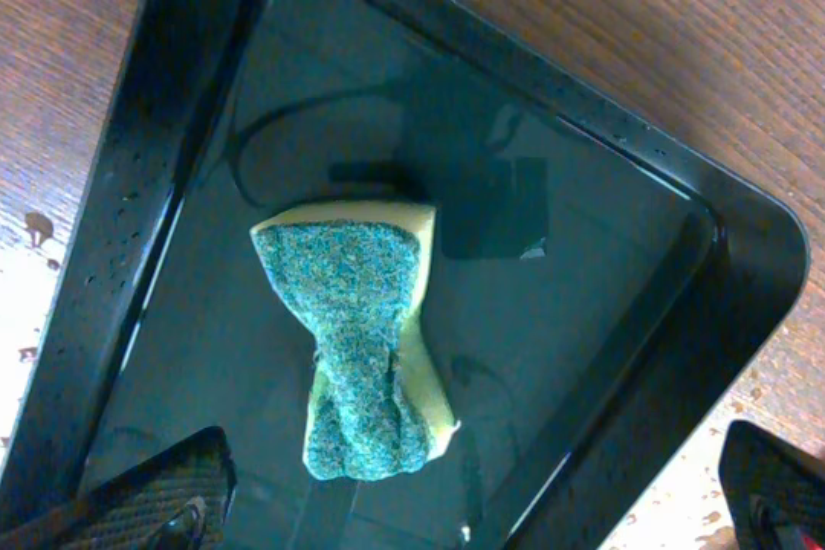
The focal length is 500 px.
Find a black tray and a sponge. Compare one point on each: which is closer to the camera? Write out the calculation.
Black tray: pixel (621, 260), depth ≈ 18.3 cm
Sponge: pixel (346, 249), depth ≈ 14.3 cm
Comparison: 14.3 < 18.3
Answer: sponge
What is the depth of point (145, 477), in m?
0.073
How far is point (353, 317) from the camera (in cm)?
15.1
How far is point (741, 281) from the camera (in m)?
0.167
